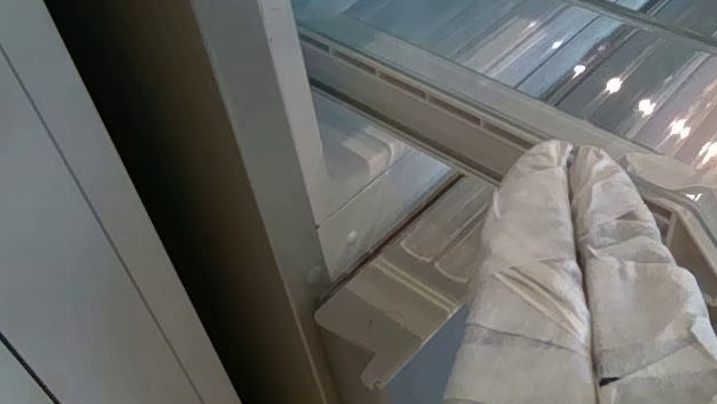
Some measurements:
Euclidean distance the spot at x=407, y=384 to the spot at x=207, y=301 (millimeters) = 123
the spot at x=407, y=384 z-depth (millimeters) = 378
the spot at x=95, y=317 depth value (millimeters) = 330
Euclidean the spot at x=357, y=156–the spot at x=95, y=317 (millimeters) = 144
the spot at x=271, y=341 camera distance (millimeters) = 425
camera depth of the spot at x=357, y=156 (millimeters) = 396
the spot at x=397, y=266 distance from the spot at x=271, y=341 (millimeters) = 81
